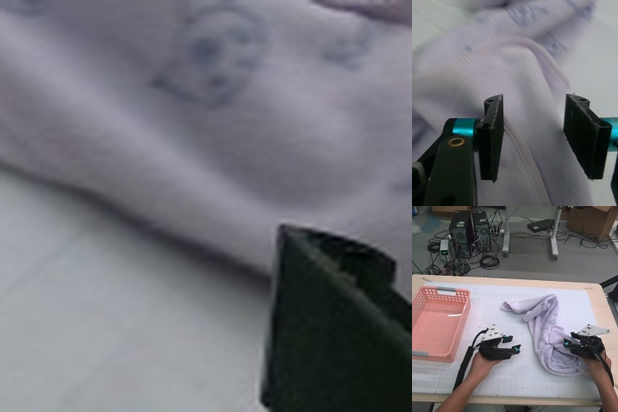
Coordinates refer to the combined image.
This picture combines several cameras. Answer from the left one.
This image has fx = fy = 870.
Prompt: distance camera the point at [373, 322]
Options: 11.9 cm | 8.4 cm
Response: 8.4 cm

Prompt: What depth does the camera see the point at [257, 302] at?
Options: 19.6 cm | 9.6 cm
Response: 19.6 cm

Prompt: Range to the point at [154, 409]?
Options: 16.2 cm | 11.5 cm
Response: 16.2 cm

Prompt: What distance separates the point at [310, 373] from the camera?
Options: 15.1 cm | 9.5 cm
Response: 9.5 cm

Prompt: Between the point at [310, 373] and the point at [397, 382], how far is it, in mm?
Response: 17 mm

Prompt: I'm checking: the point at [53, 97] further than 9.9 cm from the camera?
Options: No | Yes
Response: Yes

